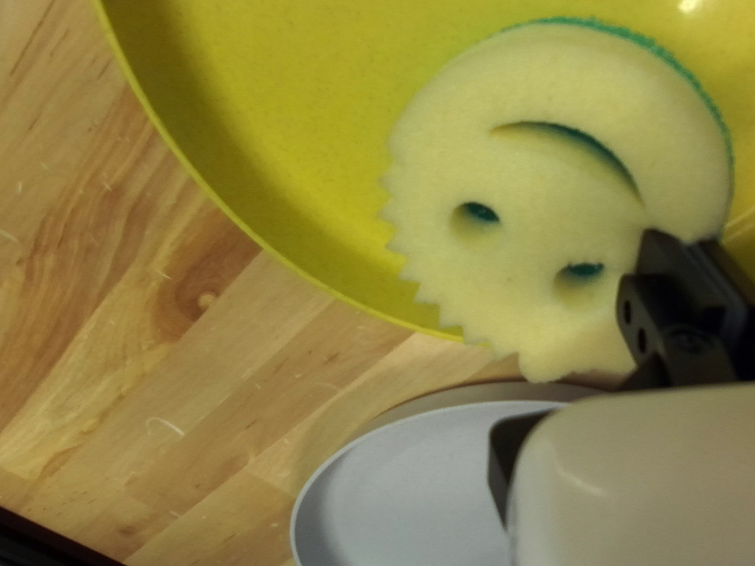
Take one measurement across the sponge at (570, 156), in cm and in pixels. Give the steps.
Real span ~ 9.3 cm
Endpoints: (461, 327), (642, 44)
Apparent span = sqrt((642 - 461)**2 + (327 - 44)**2) = 336 px
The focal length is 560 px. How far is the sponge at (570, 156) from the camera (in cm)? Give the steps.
Depth = focal length * real span / apparent span = 560 * 9.3 / 336 = 15.5 cm
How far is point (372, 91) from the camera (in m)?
0.183
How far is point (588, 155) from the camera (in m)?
0.142
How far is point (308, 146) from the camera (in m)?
0.193
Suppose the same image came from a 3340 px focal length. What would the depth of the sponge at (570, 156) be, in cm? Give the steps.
Depth = focal length * real span / apparent span = 3340 * 9.3 / 336 = 92.4 cm
